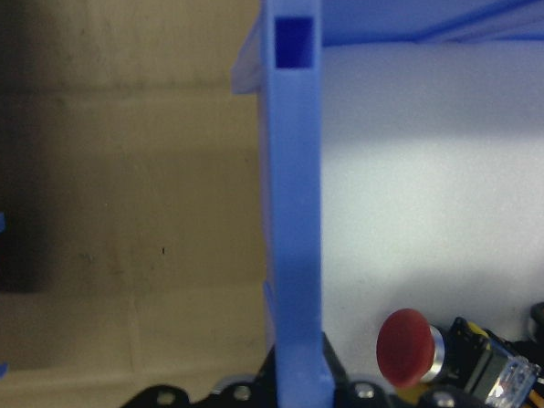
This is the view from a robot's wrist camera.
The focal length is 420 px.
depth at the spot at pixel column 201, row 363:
37.6 centimetres
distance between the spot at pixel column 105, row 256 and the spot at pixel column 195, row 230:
7.6 centimetres
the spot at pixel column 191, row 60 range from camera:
32.2 centimetres
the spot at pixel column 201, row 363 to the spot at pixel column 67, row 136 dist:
22.2 centimetres
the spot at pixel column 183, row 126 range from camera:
33.1 centimetres
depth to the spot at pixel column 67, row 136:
32.0 centimetres
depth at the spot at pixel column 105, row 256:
34.3 centimetres
